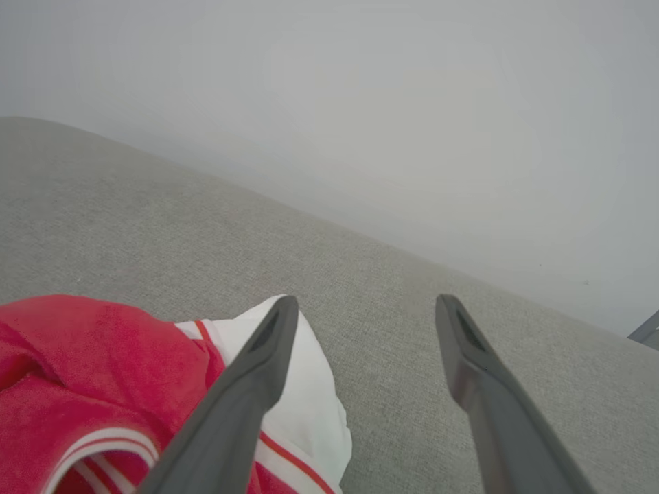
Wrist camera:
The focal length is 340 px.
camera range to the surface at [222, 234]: 13.4 inches
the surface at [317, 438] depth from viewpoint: 7.7 inches
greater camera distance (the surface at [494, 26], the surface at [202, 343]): the surface at [494, 26]
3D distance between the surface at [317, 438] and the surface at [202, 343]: 3.3 inches
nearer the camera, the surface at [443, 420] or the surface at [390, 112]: the surface at [443, 420]
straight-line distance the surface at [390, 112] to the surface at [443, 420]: 13.8 inches
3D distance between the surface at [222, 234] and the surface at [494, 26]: 13.6 inches
